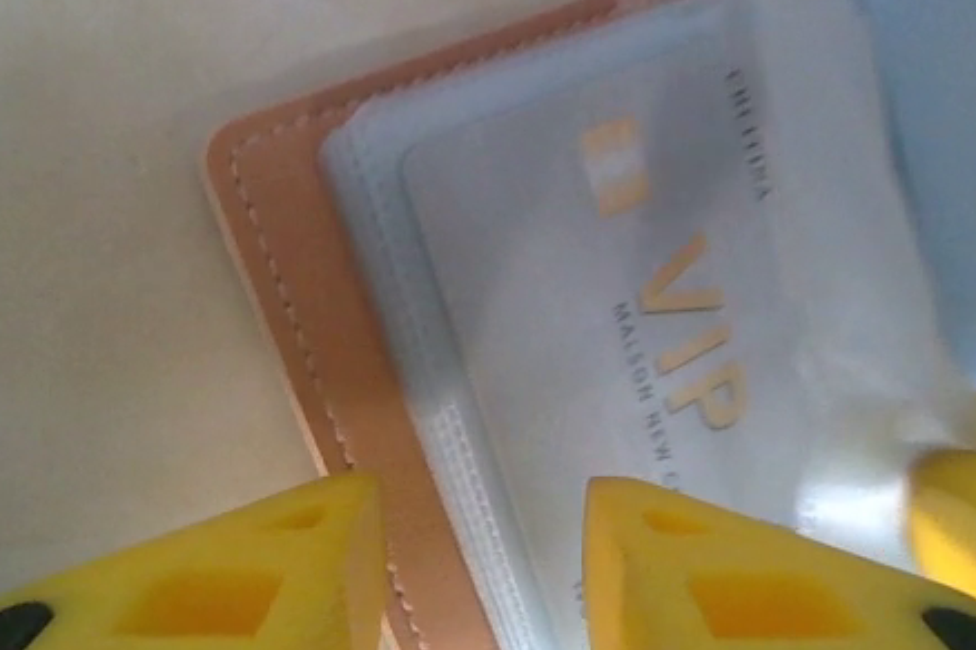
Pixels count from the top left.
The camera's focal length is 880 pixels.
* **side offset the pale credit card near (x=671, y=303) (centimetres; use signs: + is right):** +2.6
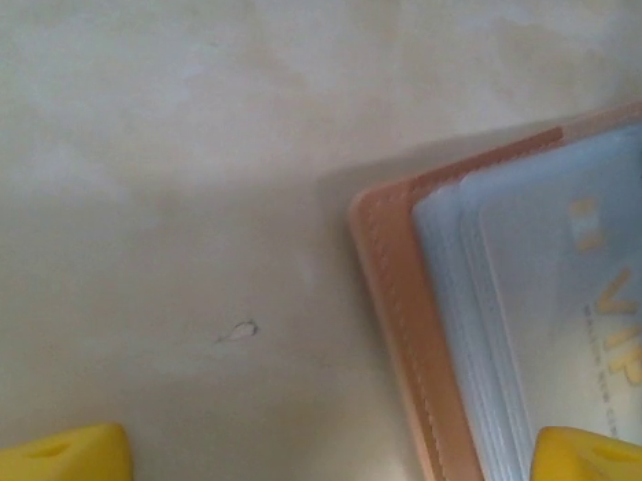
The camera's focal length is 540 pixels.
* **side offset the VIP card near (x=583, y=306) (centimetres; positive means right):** +5.3
